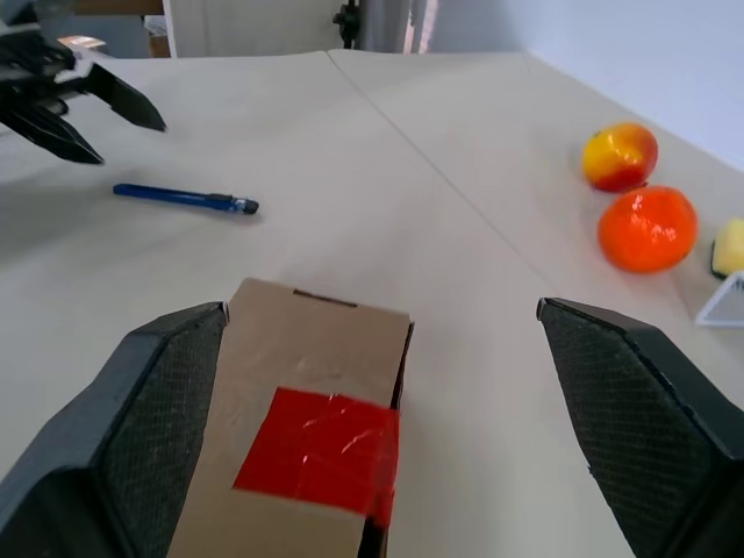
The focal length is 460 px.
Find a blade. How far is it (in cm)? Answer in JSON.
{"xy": [124, 99], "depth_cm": 37.7}
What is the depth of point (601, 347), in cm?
7.9
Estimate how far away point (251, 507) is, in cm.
15.2
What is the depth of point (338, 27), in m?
1.042
